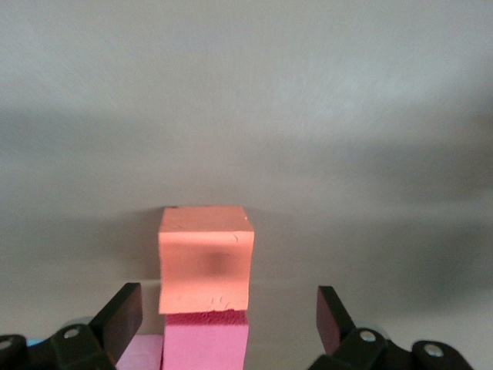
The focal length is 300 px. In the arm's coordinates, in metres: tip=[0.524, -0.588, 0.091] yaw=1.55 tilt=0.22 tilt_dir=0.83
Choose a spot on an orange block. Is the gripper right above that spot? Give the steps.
Orange block: pixel (206, 257)
Going straight down, the gripper lands at: (224, 269)
Error right in the picture ≈ -0.011 m
Error up in the picture ≈ 0.009 m
Picture right, in the arm's axes = (cos(yaw), sin(yaw)) = (cos(1.55), sin(1.55)) = (0.021, 1.000)
Picture up, in the arm's axes = (-sin(yaw), cos(yaw)) = (-1.000, 0.021)
Move = error right × picture right + error up × picture up = -0.011 × (0.021, 1.000) + 0.009 × (-1.000, 0.021) = (-0.009, -0.011) m
Goal = tip + move = (0.524, -0.588) + (-0.009, -0.011) = (0.515, -0.599) m
Distance to move = √((-0.009)² + (-0.011)²) = 0.014 m
Lined up (within 0.02 m)? 0.014 < 0.02, so yes
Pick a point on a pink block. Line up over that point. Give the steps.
Pink block: pixel (206, 343)
Going straight down, the gripper lands at: (224, 269)
Error right in the picture ≈ -0.015 m
Error up in the picture ≈ -0.059 m
Picture right, in the arm's axes = (cos(yaw), sin(yaw)) = (cos(1.55), sin(1.55)) = (0.021, 1.000)
Picture up, in the arm's axes = (-sin(yaw), cos(yaw)) = (-1.000, 0.021)
Move = error right × picture right + error up × picture up = -0.015 × (0.021, 1.000) + (-0.059) × (-1.000, 0.021) = (0.059, -0.016) m
Goal = tip + move = (0.524, -0.588) + (0.059, -0.016) = (0.583, -0.604) m
Distance to move = √(0.059² + (-0.016)²) = 0.061 m
Lined up before the move (within 0.02 m)? 0.061 ≥ 0.02, so no
